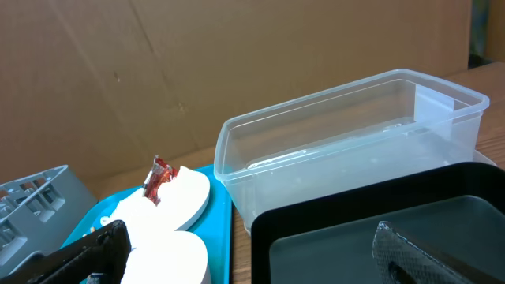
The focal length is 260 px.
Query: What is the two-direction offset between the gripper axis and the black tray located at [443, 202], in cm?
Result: right 22.2 centimetres / down 11.5 centimetres
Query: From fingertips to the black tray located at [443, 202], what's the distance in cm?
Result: around 30.1 centimetres
